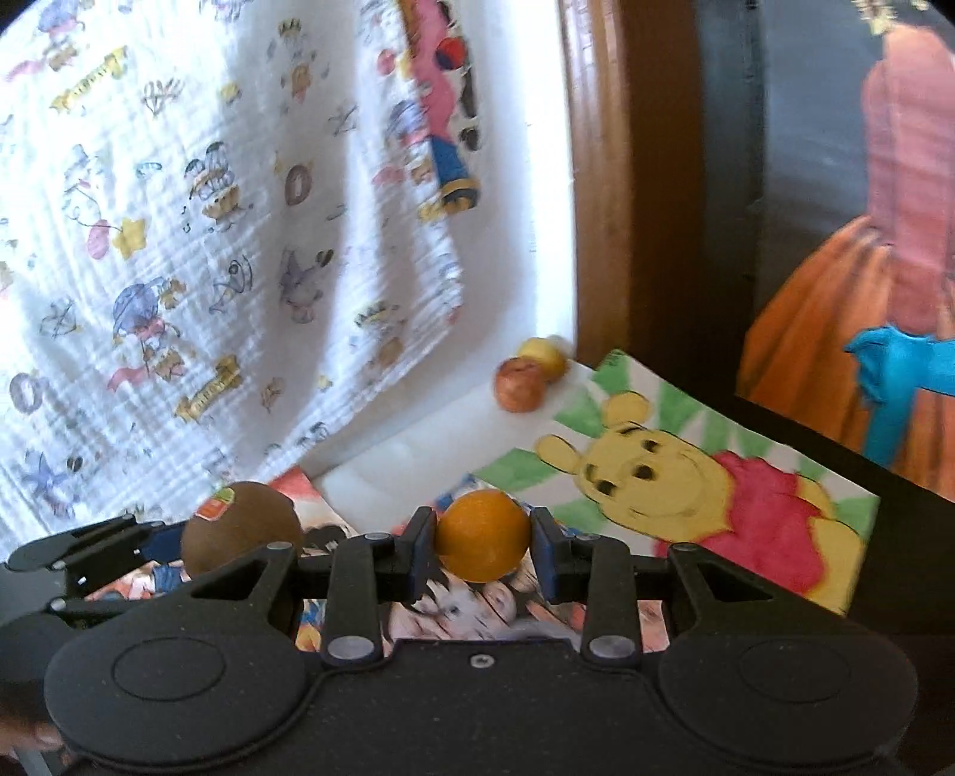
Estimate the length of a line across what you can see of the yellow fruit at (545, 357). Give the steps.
True size ≈ 6.3 cm
Endpoints: (526, 341), (564, 373)
Size in the image = √((564 − 526)² + (373 − 341)²) = 50 px
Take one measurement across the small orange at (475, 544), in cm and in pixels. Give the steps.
True size ≈ 2.9 cm
Endpoints: (451, 572), (514, 502)
Size in the image = √((514 − 451)² + (572 − 502)²) = 94 px
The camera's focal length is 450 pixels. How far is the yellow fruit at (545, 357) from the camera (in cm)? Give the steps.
Distance from the camera = focal length × true size ÷ size in the image = 450 × 6.3 ÷ 50 = 56.7 cm
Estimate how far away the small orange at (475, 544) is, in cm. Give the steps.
Distance from the camera = focal length × true size ÷ size in the image = 450 × 2.9 ÷ 94 = 13.9 cm
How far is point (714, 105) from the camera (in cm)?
44.9
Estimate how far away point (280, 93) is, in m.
0.260
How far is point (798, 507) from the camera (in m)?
0.353
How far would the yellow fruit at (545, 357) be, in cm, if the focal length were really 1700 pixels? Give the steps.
Distance from the camera = focal length × true size ÷ size in the image = 1700 × 6.3 ÷ 50 = 214.2 cm
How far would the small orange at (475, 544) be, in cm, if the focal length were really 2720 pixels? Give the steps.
Distance from the camera = focal length × true size ÷ size in the image = 2720 × 2.9 ÷ 94 = 83.9 cm
